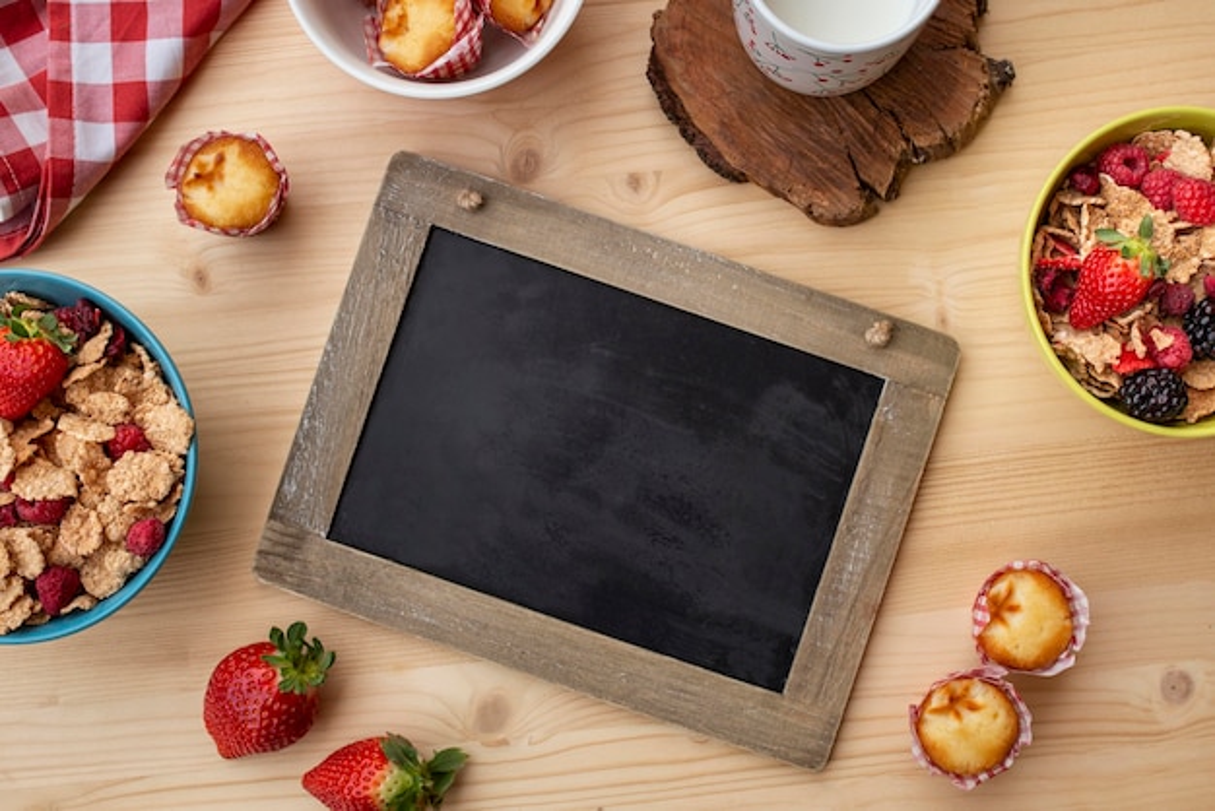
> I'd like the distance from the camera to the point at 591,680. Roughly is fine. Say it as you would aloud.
Seven hundred seventy millimetres.
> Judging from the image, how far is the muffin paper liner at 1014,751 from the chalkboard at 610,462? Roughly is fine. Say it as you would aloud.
One hundred ninety-four millimetres.
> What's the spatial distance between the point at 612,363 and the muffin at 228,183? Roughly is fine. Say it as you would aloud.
One hundred sixty-five millimetres.
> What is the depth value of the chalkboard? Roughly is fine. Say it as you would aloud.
Seven hundred sixty-eight millimetres.
